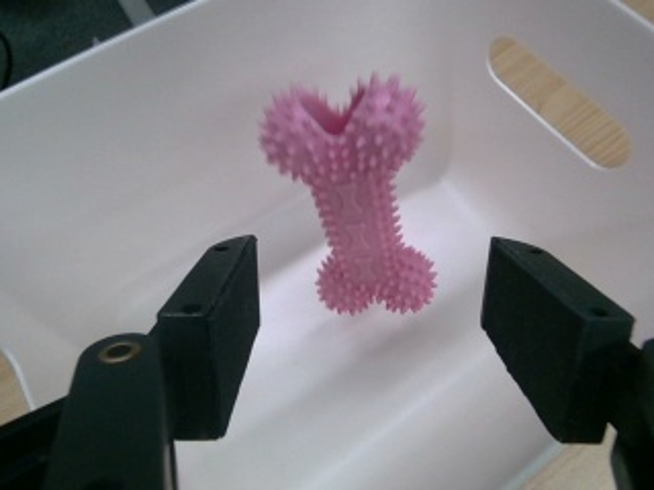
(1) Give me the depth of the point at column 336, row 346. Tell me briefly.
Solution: 25.6cm or so.
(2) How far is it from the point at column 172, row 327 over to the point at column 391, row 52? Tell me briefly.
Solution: ~20.9cm
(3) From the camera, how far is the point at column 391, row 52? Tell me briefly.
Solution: Close to 23.4cm.
